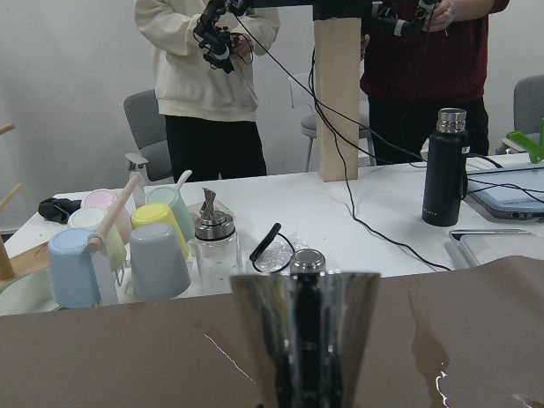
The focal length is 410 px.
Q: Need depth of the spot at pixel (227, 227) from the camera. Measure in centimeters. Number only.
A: 51.9
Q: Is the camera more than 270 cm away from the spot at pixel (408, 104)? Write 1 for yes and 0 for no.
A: 0
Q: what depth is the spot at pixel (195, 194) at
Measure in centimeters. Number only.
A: 105.8
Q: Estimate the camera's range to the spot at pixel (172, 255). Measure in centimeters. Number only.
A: 51.5
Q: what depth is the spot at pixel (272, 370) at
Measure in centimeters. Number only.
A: 13.3
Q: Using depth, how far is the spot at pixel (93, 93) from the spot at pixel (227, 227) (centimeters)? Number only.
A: 194.3
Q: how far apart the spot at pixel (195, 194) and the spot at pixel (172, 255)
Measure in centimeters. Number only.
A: 55.6
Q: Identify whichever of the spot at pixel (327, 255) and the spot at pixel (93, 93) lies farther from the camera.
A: spot at pixel (93, 93)
